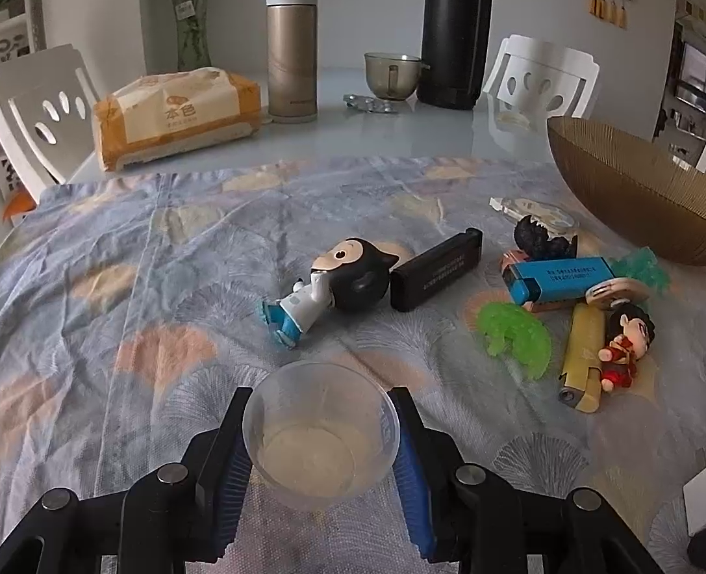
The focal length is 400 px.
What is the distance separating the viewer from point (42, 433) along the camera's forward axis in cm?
13.4

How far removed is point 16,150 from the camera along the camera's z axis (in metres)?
0.385

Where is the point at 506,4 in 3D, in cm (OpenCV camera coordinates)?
(48.7, -84.9, 92.6)

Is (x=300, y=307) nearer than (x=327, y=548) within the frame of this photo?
No

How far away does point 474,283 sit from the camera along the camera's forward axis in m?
0.246

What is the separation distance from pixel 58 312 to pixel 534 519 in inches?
9.99

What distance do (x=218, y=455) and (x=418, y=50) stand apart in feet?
3.786

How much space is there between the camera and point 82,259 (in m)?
0.236

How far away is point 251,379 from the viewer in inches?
6.87

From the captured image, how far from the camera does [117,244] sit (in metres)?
0.252

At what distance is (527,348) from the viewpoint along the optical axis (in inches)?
7.19

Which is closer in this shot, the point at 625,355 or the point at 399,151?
the point at 625,355

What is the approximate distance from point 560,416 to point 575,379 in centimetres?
2.0

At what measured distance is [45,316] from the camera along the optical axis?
0.627 ft

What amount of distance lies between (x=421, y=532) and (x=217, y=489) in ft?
0.136

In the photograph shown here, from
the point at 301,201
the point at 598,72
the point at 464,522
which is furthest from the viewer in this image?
the point at 598,72

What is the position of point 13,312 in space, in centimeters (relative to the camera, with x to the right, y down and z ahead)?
(-21.7, 1.5, 18.8)

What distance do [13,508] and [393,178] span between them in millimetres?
370

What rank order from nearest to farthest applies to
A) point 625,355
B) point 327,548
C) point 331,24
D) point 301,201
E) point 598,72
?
point 327,548 < point 625,355 < point 301,201 < point 598,72 < point 331,24

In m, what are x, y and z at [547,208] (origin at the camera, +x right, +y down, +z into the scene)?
(0.171, -0.069, 0.317)

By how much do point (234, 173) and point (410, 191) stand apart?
0.534 ft

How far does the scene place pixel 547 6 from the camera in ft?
3.067
